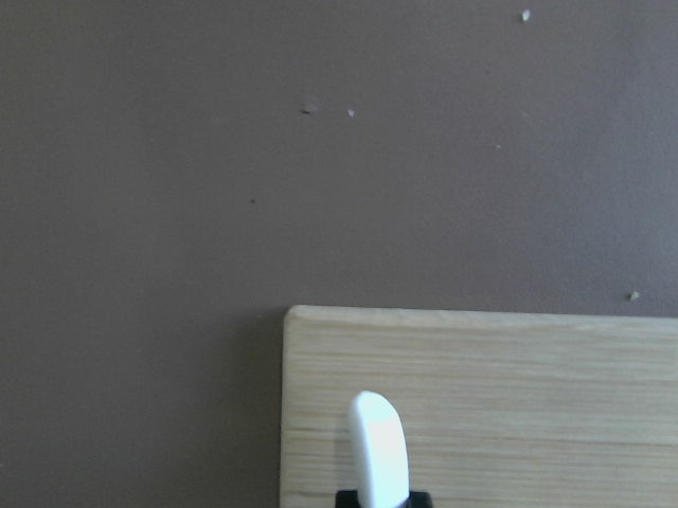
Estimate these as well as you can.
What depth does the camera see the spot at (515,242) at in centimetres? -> About 18.4 centimeters from the camera.
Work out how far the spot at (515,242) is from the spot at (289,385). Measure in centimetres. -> It's about 9.8 centimeters.
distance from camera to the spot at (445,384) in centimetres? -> Maybe 16.9 centimeters.
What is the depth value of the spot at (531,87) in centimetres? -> Approximately 18.1 centimeters.
